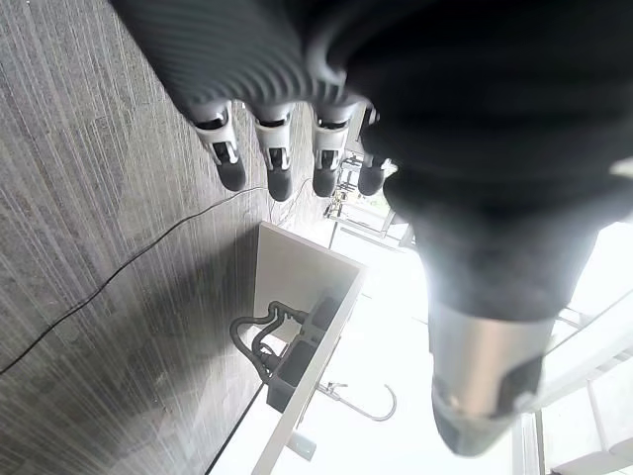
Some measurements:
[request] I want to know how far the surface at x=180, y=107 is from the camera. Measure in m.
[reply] The depth is 0.093m.
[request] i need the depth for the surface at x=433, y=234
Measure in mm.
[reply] Looks like 55mm.
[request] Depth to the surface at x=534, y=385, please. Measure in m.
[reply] Around 0.059m.
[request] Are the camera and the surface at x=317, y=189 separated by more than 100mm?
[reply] yes
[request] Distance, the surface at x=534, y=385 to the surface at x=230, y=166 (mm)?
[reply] Straight line: 147mm.
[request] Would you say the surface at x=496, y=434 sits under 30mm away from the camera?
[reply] no
